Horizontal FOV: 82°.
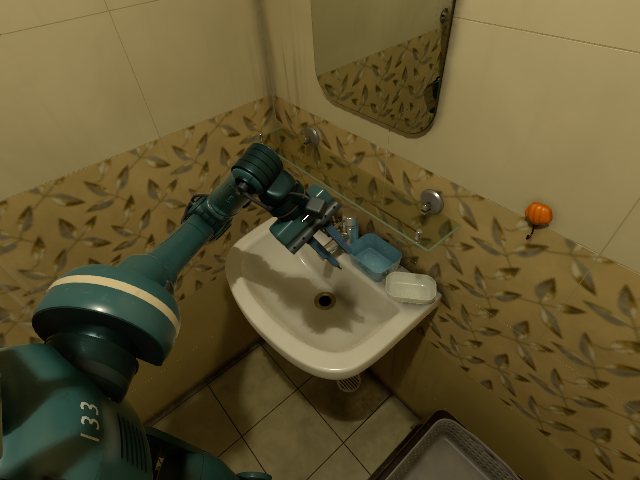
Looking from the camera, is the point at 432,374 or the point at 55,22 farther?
the point at 432,374

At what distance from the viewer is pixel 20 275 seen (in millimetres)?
935

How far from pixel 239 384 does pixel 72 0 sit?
1.50 metres

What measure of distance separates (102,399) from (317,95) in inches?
32.97

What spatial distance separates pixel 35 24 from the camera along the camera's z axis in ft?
2.35

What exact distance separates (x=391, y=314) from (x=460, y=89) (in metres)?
0.59

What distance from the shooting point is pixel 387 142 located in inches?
34.23

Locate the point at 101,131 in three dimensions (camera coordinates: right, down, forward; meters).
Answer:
(-0.530, -0.263, 0.889)

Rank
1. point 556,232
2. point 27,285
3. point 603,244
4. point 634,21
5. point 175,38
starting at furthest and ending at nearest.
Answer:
point 27,285, point 175,38, point 556,232, point 603,244, point 634,21

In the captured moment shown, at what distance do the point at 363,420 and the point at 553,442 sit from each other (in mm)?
768

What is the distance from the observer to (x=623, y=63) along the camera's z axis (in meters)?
0.47

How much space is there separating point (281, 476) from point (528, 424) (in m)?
0.93

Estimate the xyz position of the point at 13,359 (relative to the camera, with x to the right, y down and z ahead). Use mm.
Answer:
(-329, 128, 393)

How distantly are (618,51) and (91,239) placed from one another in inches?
46.15

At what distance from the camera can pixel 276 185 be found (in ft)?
1.80

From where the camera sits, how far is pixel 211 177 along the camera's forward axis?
3.815 feet

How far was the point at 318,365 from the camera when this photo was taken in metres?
0.87

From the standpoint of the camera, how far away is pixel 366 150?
94.2 centimetres

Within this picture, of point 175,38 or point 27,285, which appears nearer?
point 175,38

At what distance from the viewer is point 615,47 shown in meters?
0.47

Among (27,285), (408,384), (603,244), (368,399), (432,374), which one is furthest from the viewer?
(368,399)

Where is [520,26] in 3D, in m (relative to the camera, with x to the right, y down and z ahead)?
(0.295, -0.314, 0.539)

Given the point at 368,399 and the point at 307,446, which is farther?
the point at 368,399
